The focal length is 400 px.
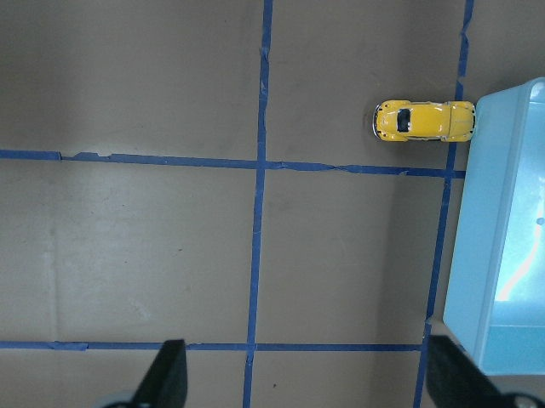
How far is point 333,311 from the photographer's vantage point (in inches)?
20.57

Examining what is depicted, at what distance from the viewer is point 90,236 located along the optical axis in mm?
479

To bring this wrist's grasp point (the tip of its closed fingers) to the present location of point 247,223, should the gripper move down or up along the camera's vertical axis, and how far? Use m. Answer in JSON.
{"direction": "up", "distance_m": 0.033}

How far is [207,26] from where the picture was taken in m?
0.446

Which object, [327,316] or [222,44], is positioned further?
[327,316]

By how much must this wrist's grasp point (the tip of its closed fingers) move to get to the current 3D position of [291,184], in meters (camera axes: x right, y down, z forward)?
(0.010, -0.081, 0.327)

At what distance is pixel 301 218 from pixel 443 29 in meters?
0.281

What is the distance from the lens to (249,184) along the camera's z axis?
1.584ft

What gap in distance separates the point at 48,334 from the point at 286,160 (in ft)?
1.216

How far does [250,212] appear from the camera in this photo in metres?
0.490

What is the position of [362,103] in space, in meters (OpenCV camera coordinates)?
(0.106, -0.122, 0.477)

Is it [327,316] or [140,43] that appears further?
[327,316]

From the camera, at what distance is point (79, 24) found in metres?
0.435

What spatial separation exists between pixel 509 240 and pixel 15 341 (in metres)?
0.647

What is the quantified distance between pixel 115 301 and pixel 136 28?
326 mm

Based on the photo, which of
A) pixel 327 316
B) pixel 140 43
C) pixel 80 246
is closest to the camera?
pixel 140 43

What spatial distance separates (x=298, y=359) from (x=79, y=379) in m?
0.286

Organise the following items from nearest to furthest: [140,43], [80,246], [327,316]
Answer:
[140,43]
[80,246]
[327,316]

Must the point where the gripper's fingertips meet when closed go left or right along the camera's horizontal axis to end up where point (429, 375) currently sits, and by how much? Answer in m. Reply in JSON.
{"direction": "right", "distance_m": 0.044}

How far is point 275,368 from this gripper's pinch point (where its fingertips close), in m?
0.405

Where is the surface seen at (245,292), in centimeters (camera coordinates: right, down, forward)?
(-3.7, 11.4, 50.8)

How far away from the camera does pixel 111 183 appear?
469 mm

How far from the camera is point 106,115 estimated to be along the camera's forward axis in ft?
1.491

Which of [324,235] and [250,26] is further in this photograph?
[324,235]

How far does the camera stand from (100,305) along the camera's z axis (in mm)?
495

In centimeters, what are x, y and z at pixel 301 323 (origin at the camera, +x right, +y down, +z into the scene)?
(3.6, 15.8, 52.2)

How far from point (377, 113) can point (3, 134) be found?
1.418ft
